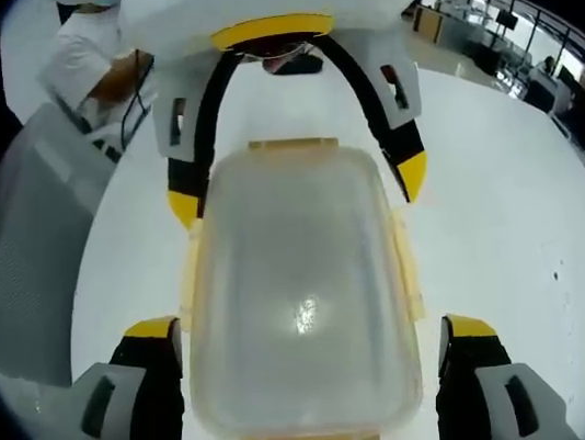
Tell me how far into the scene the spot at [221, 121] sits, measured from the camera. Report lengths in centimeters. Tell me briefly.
The camera is separated from the spot at [221, 121] by 29.5 cm.

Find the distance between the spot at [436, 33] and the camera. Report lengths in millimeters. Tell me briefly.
The spot at [436, 33] appears at a camera distance of 2533 mm.

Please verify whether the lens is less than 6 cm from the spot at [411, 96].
no

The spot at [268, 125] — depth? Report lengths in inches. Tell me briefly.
From the viewpoint of this photo, the spot at [268, 125] is 11.1 in away.

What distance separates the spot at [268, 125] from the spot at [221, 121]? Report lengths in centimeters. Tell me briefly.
Measured in 3D, the distance from the spot at [268, 125] to the spot at [221, 121] is 7.3 cm.

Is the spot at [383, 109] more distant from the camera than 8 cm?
yes

